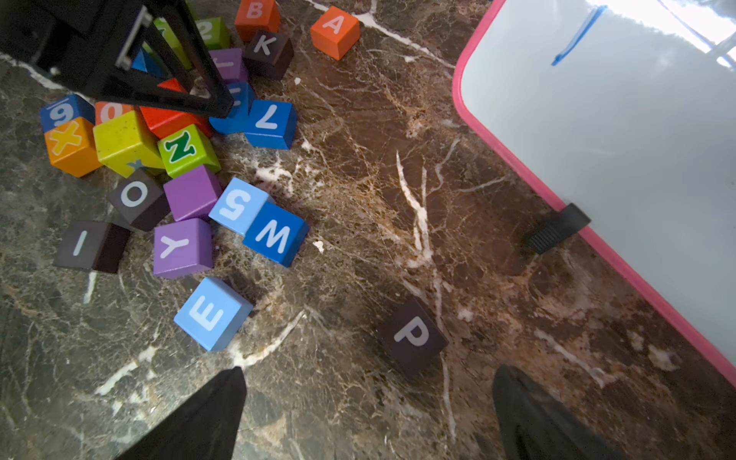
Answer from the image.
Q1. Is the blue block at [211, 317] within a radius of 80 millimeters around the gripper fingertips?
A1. No.

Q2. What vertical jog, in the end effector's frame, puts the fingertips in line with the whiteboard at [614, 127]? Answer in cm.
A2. You'd move 7.7 centimeters up.

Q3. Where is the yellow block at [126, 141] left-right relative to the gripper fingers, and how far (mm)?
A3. Close to 158 millimeters left.

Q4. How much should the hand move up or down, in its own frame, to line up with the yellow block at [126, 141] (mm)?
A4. Shift 65 millimeters up.

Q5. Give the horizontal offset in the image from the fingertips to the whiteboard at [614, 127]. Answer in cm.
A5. About 11.9 centimeters right, I think.

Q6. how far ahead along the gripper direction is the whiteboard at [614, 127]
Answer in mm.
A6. The whiteboard at [614, 127]: 71 millimeters.

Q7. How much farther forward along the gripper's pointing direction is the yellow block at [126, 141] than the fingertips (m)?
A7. 0.114 meters more.

